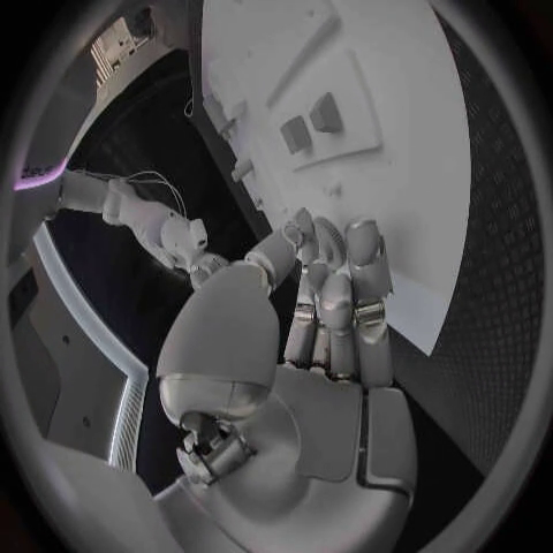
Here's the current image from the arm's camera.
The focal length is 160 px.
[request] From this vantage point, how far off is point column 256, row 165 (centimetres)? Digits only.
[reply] 22.5
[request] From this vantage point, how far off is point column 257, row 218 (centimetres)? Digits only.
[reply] 53.1
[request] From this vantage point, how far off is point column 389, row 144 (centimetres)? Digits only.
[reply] 6.7
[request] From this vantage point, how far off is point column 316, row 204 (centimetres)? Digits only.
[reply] 17.3
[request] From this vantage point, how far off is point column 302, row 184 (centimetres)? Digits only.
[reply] 17.3
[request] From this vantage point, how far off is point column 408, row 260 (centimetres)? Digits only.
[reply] 9.8
